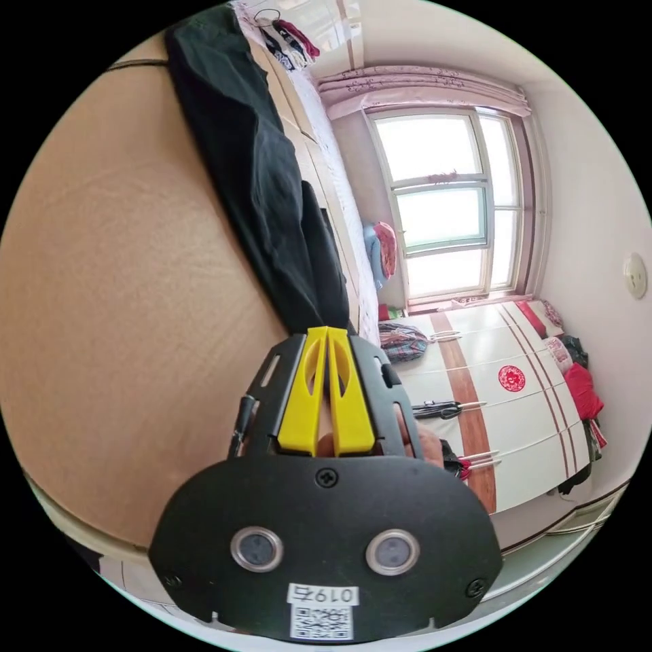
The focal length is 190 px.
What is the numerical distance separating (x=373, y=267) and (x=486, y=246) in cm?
252.8

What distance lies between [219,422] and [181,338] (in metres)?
0.073

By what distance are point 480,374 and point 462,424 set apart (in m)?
0.794

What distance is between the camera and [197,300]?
128mm

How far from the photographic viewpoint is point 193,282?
0.409ft

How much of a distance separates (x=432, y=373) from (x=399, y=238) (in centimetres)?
217.3

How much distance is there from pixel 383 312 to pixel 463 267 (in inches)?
78.67

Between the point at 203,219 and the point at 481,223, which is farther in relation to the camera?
the point at 481,223

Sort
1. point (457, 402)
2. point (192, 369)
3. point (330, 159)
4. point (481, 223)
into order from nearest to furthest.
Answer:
point (192, 369) → point (330, 159) → point (457, 402) → point (481, 223)

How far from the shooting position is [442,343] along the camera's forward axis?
270.2 centimetres

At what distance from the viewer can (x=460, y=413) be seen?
1.840 metres

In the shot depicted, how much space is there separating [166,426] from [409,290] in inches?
158.77

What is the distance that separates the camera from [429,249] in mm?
3018

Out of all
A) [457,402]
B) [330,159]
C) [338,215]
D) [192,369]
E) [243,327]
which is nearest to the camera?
[192,369]

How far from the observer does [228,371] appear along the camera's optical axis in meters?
0.150

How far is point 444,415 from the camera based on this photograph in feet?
6.113

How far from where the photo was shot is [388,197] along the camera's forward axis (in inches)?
92.87

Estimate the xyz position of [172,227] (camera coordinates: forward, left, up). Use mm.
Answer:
(103, 116, 78)

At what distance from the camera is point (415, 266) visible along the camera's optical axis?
11.003 ft

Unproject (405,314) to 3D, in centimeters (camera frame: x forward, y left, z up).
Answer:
(350.6, -154.2, 33.1)

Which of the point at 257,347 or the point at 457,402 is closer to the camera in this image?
the point at 257,347

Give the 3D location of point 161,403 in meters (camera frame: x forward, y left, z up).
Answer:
(0.090, 0.107, -0.046)

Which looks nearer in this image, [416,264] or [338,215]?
[338,215]
